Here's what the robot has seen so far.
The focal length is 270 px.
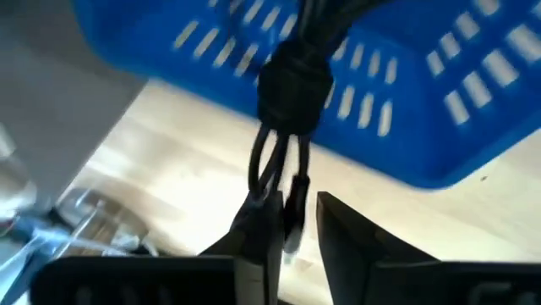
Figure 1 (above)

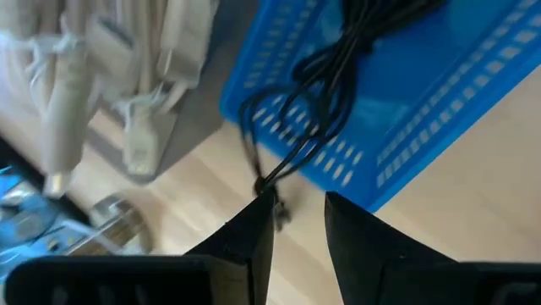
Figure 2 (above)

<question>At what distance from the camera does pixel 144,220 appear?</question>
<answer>roughly 35.9 centimetres</answer>
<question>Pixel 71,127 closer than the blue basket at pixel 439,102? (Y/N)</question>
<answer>Y</answer>
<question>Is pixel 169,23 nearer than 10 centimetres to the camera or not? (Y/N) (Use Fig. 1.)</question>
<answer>Y</answer>
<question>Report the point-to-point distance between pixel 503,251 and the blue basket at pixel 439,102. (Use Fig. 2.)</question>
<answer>roughly 12.3 centimetres</answer>
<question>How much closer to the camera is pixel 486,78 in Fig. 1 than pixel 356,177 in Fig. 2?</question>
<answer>10.5 centimetres</answer>
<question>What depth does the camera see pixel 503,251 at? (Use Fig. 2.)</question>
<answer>roughly 18.8 centimetres</answer>
